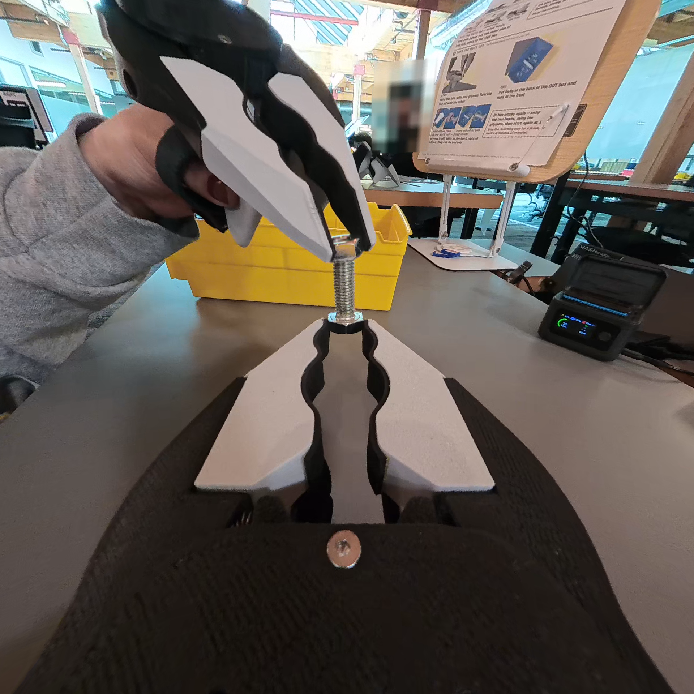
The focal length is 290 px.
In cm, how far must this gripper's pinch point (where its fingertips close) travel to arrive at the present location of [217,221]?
9.1

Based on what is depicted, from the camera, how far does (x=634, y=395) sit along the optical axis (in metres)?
0.265

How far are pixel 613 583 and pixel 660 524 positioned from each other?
0.058 m

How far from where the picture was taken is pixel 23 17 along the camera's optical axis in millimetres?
4518

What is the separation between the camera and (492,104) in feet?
1.658

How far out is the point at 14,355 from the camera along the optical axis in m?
0.214

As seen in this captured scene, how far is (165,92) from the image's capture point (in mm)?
107

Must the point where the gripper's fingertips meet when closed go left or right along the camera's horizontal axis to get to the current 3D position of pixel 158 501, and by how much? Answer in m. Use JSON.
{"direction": "left", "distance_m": 0.039}

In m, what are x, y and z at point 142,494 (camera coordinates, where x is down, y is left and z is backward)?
(0.032, 0.044, -0.062)

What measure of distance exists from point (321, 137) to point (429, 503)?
0.149m

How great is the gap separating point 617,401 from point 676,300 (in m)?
0.240

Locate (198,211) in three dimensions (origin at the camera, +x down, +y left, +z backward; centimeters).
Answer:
(-7.5, 8.2, -16.0)

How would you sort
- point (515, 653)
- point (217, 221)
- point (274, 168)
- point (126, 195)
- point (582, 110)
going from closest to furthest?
point (515, 653) < point (274, 168) < point (217, 221) < point (126, 195) < point (582, 110)

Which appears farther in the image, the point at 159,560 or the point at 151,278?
the point at 151,278

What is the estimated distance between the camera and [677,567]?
15.2 centimetres

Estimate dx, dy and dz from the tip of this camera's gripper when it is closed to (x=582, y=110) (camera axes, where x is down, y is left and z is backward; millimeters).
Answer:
(-320, -332, -257)

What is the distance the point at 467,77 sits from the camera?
0.537 m

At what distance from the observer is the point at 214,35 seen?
0.422ft

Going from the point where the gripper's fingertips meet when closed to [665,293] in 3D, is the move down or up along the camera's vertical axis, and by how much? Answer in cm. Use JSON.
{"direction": "up", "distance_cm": 5.7}

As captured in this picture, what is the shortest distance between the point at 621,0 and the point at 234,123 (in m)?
0.590

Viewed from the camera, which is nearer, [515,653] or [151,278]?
[515,653]

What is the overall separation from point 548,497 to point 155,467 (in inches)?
3.46

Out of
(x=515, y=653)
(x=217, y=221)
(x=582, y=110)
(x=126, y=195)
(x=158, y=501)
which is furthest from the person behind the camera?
(x=582, y=110)

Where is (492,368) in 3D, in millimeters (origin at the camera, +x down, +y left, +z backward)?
(22, -145, -291)

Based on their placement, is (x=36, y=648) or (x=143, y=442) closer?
(x=36, y=648)

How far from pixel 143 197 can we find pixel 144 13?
0.090 metres

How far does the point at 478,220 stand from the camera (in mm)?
3807
